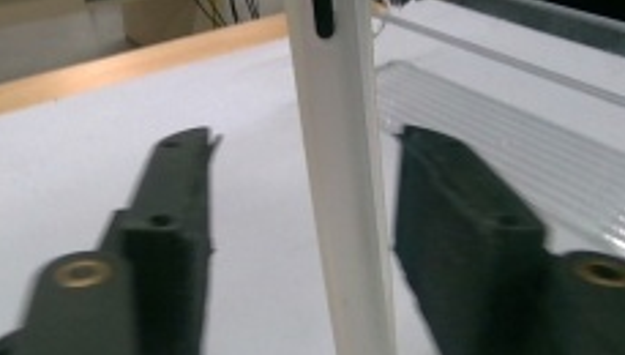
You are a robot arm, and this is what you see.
Say the depth of the phone case at (342,211). Report lengths in m. Format: JSON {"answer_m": 0.102}
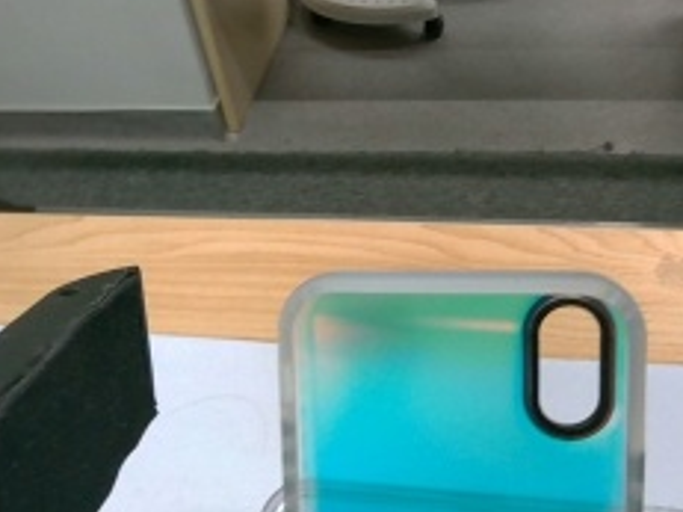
Say the depth of the phone case at (462,433). Report lengths in m. Format: JSON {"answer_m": 0.136}
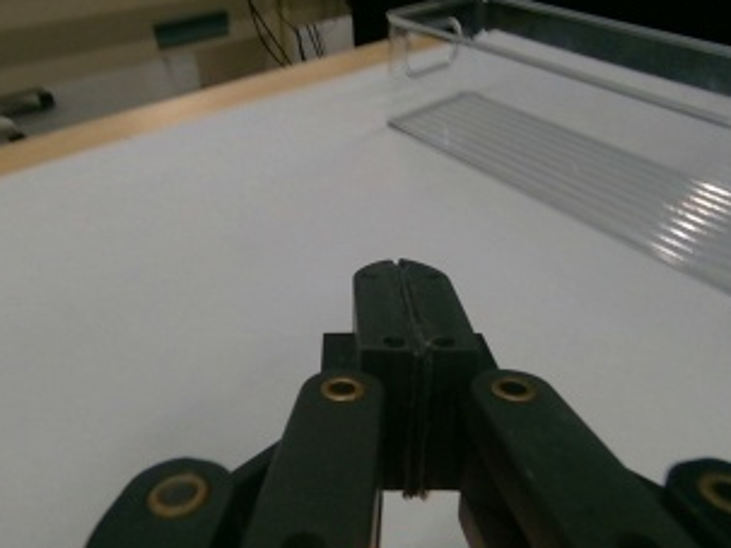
Say the depth of point (717,230). Report lengths in m. Format: JSON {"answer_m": 0.278}
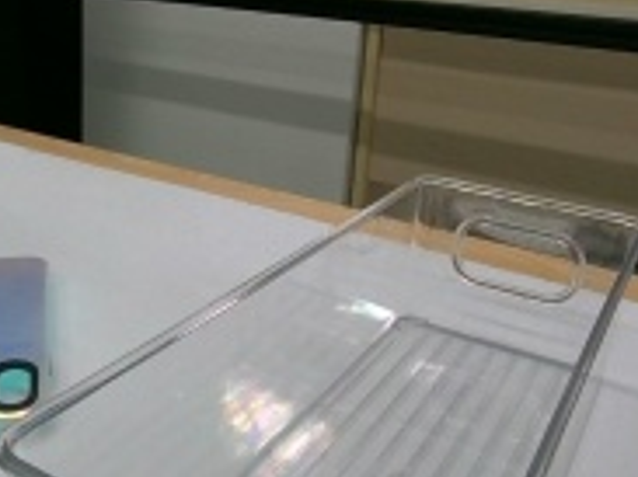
Say the depth of point (116,318). Report lengths in m. Format: JSON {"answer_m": 0.352}
